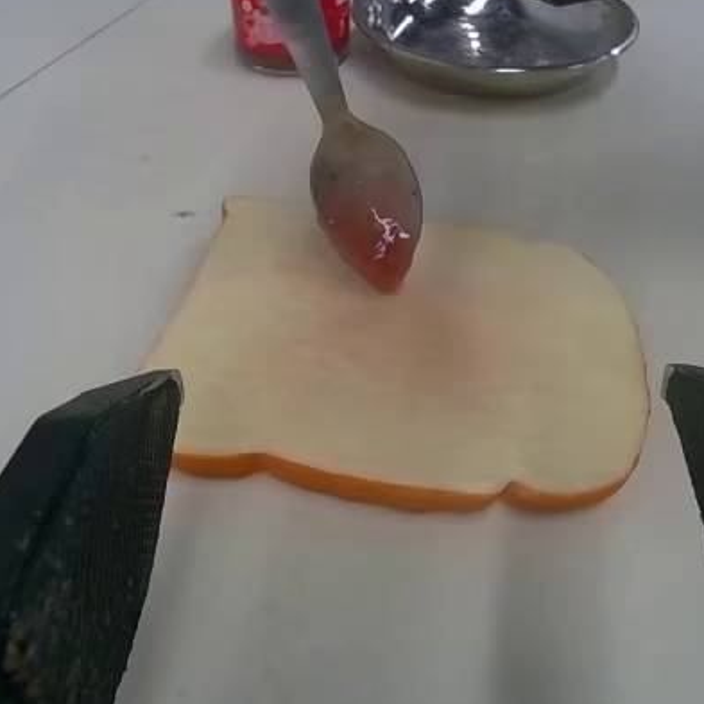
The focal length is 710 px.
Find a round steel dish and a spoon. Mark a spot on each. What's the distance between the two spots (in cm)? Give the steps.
Round steel dish: pixel (448, 20), depth ≈ 38.1 cm
Spoon: pixel (364, 185), depth ≈ 20.0 cm
Gap in the image plane ≈ 13.6 cm
Depth gap = 38.1 − 20.0 = 18.1 cm
Straight-line distance = √(gap in the image plane² + depth gap²) = √(13.6² + 18.1²) = 22.6 cm
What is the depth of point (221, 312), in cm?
21.1
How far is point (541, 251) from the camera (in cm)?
22.8
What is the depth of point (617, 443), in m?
0.178
